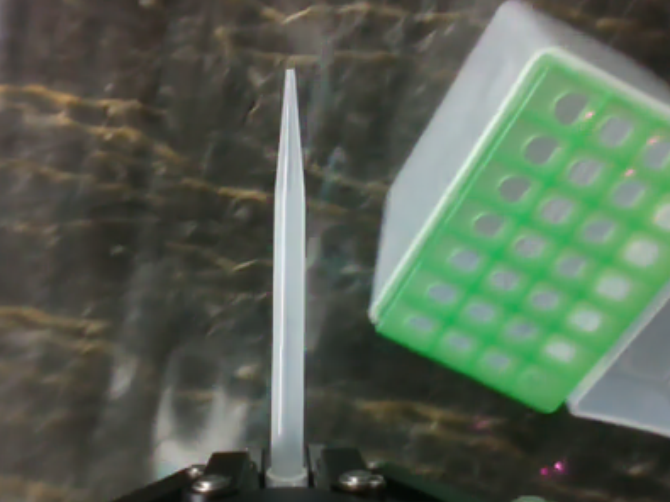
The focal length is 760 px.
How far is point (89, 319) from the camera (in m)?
0.490
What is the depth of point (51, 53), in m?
0.414
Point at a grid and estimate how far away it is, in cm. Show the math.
Pixel: (601, 190)
Edge pixels: (479, 380), (649, 109)
Apparent size = √((649 − 479)² + (380 − 109)²) = 320 px
Actual size ≈ 12.1 cm
Distance from the camera = focal length × actual size ÷ apparent size = 760 × 12.1 ÷ 320 = 28.7 cm
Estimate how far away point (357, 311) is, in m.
0.463
